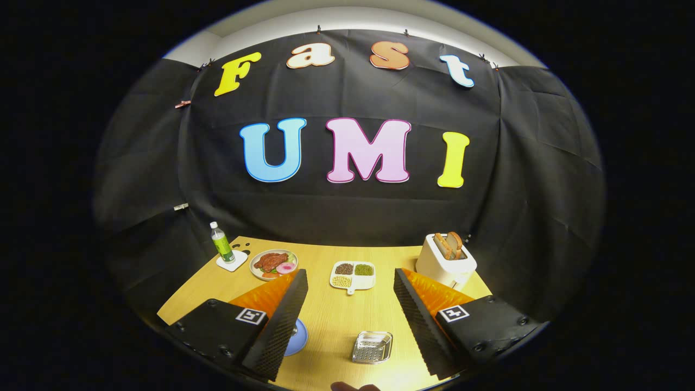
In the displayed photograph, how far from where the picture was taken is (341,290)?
1.724 feet

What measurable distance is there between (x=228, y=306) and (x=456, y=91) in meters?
1.07

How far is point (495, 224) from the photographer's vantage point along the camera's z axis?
766 millimetres

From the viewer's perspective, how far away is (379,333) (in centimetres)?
33.5

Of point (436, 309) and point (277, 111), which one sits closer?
point (436, 309)

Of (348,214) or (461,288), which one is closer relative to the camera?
(461,288)

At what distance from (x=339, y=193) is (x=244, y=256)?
0.55 m

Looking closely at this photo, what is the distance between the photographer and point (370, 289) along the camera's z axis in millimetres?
528

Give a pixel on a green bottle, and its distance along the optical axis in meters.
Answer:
[221, 241], 0.567 meters

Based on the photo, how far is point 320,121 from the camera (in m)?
0.67

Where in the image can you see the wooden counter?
[325,314]

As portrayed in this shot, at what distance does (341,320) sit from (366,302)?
0.350 feet

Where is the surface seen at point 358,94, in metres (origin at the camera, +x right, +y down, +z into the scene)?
(0.025, -0.531, 0.627)

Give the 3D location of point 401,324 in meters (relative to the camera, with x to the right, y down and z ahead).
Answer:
(0.134, 0.380, 0.361)

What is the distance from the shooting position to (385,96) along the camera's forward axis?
63.1 cm

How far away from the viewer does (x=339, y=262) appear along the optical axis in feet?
2.20

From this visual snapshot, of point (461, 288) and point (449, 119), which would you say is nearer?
point (461, 288)

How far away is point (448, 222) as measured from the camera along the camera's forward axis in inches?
32.94

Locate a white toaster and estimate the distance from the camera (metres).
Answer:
[444, 264], 0.378 metres

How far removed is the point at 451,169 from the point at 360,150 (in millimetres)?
444
